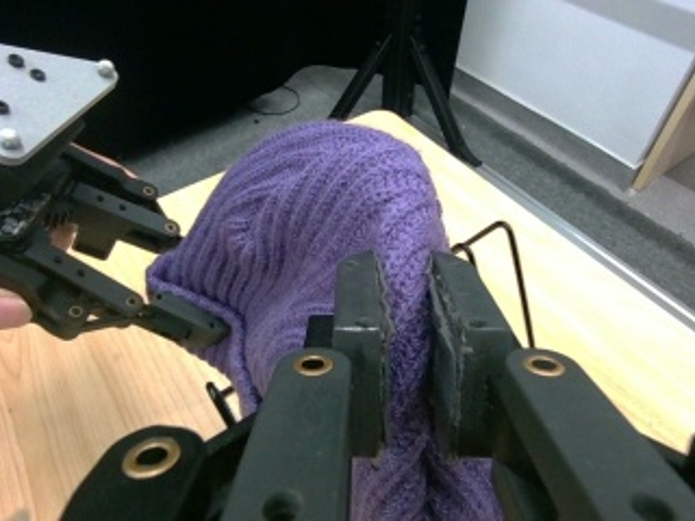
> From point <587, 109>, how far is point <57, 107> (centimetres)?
147.2 centimetres
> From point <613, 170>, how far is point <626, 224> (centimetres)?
18.7 centimetres
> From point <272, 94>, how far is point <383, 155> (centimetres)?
174.8 centimetres
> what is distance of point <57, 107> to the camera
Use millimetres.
156 millimetres
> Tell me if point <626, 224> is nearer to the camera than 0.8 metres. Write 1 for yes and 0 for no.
0
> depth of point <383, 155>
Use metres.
0.135 metres
